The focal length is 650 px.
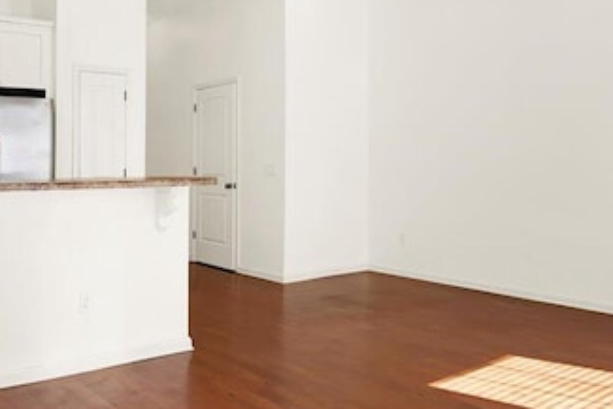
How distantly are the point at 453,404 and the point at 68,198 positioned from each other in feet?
7.71

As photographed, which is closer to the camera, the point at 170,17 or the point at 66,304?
the point at 66,304

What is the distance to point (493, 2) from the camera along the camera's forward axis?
6269 millimetres

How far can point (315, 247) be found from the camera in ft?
22.8

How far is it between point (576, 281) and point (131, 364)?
388 cm

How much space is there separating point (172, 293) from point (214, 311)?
49.4 inches

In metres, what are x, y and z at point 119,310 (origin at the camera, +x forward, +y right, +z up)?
(3.86, -1.14, -0.64)

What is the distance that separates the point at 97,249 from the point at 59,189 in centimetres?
49

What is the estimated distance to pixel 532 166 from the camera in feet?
19.9

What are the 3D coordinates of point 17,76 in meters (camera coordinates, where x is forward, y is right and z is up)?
(5.58, -2.62, 1.16)

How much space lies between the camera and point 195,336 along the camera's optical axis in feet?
14.9

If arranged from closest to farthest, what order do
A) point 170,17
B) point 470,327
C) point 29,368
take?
point 29,368, point 470,327, point 170,17

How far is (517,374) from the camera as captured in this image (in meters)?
3.98

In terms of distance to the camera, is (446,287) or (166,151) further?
(166,151)

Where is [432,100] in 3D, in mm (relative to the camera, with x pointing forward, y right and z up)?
(6809, 1281, 1080)

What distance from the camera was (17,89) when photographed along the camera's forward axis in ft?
18.2

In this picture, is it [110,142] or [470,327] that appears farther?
[110,142]

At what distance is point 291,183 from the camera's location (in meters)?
6.66

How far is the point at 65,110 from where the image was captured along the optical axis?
19.1 ft

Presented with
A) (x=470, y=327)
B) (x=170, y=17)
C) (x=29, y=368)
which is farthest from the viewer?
(x=170, y=17)

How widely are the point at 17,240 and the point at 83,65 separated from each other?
2980 millimetres

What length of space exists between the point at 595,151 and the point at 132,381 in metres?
4.20

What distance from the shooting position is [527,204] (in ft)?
20.1
